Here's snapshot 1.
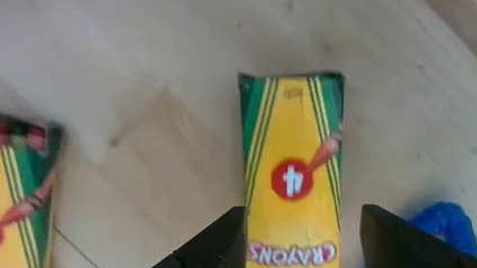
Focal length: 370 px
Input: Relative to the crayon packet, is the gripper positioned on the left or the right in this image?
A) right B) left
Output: A
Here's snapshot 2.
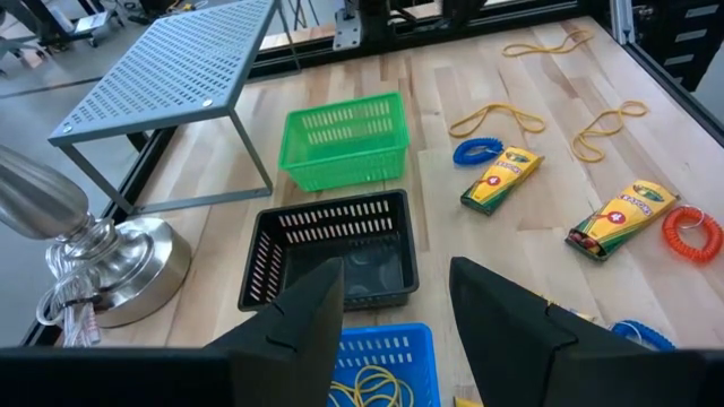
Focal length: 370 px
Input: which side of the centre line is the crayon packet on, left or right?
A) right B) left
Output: A
